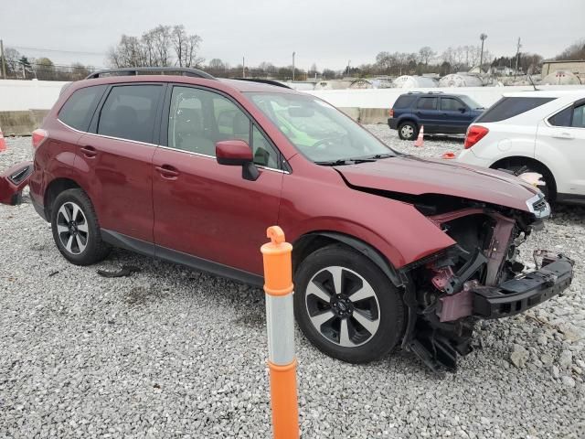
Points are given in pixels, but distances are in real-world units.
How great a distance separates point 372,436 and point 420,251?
1015 mm

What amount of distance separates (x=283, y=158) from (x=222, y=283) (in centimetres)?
162

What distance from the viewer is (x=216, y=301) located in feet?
12.8

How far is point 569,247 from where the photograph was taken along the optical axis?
17.5 ft

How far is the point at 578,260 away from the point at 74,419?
16.2 ft

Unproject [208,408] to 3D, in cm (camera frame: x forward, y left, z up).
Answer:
(259, 47, -107)

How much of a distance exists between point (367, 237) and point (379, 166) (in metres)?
0.68

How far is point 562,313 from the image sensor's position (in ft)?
12.3

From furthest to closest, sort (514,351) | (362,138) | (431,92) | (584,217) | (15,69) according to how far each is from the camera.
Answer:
(15,69)
(431,92)
(584,217)
(362,138)
(514,351)

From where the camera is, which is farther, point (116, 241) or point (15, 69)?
point (15, 69)

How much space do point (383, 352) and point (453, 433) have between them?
1.92 ft

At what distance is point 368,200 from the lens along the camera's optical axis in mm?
2789

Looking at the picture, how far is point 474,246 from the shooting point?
2916mm

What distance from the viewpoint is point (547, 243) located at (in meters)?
5.50

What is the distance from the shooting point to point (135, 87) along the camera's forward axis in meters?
4.10

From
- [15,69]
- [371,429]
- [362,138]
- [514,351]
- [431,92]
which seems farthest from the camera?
[15,69]

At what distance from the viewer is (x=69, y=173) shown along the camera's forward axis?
439 cm

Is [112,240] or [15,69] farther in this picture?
[15,69]

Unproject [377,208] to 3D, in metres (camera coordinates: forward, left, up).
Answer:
(2.74, -0.51, 0.06)

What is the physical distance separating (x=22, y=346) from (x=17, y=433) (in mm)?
970

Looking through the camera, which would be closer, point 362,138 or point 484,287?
point 484,287

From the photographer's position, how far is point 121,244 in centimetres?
415

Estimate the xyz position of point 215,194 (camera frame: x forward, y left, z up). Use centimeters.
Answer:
(337, 57, 19)
